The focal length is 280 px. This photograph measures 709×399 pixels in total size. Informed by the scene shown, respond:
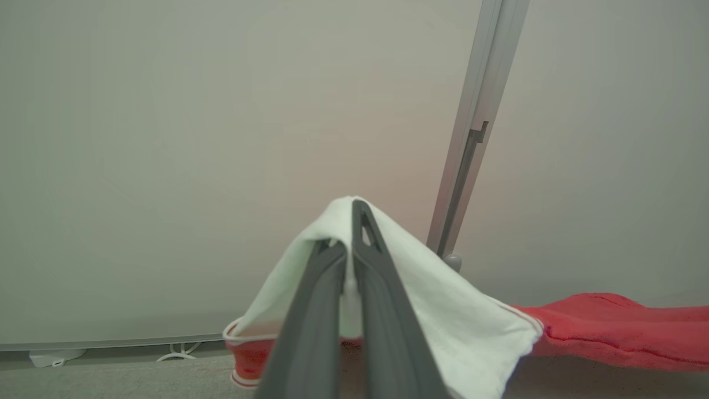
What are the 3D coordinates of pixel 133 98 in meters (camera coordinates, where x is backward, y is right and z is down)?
(-0.353, -0.289, -0.132)

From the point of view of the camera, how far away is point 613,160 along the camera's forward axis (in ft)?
1.655

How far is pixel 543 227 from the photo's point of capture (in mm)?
566

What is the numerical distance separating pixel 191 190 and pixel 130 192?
0.089 metres

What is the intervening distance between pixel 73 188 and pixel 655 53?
36.63 inches

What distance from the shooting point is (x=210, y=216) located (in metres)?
0.447

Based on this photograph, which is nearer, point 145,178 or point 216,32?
point 216,32

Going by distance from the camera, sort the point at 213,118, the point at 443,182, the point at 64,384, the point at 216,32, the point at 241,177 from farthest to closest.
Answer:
the point at 443,182 > the point at 241,177 > the point at 213,118 > the point at 216,32 > the point at 64,384

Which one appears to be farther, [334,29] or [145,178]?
[145,178]

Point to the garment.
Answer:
[449,320]

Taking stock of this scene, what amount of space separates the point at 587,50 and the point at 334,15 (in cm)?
38.6

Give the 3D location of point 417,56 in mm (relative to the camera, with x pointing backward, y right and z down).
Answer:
(-376, 87, -197)

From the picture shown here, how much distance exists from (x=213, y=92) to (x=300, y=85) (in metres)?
0.115

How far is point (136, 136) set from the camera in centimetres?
37.6

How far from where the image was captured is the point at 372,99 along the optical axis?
0.394 metres

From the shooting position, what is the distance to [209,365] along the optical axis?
0.233 m

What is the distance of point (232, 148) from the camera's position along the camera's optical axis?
15.79 inches

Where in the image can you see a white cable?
(176, 354)

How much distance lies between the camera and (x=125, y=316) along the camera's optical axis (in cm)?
52.4
